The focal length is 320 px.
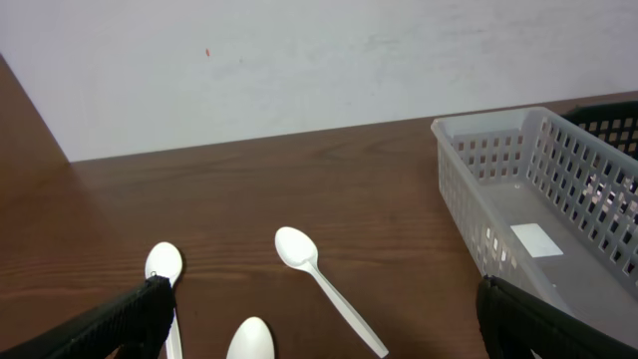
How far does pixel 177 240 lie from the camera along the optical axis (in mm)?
386

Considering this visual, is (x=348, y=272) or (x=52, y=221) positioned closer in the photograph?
(x=348, y=272)

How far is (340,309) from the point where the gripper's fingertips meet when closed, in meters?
0.198

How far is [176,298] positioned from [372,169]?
29.4 centimetres

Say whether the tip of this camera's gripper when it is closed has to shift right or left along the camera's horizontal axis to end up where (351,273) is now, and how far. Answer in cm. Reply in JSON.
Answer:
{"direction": "right", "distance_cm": 3.0}

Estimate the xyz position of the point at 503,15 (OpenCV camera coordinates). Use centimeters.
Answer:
(28.0, -25.2, 49.1)

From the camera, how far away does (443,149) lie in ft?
1.042

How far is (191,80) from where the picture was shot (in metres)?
0.549

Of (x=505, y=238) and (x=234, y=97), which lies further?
(x=234, y=97)

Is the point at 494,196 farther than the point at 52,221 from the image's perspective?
No

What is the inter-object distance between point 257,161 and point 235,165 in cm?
3.6

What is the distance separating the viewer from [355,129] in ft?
1.926

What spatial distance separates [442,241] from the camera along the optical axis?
12.93 inches

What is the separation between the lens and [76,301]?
1.065 feet

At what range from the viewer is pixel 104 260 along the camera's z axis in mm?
373

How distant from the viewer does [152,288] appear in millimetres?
85

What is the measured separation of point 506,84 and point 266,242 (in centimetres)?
48.2

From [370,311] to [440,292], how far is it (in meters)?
0.063

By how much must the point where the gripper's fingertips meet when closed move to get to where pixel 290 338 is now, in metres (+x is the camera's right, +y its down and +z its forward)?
(-0.024, 0.094, 0.165)

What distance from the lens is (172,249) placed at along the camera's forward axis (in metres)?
0.359

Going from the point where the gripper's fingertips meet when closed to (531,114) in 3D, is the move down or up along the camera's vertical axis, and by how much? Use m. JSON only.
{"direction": "up", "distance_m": 0.104}

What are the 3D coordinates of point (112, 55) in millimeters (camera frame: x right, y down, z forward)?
(-344, -205, 528)

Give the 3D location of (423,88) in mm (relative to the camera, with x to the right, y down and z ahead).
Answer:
(175, -157, 553)

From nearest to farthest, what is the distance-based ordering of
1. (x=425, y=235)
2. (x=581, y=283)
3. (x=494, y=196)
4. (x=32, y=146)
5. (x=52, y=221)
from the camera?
(x=581, y=283), (x=425, y=235), (x=494, y=196), (x=52, y=221), (x=32, y=146)

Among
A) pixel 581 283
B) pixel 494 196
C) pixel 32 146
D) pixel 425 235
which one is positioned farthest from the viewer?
pixel 32 146

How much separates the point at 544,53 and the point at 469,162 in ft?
0.971

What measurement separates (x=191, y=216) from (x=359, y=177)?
231mm
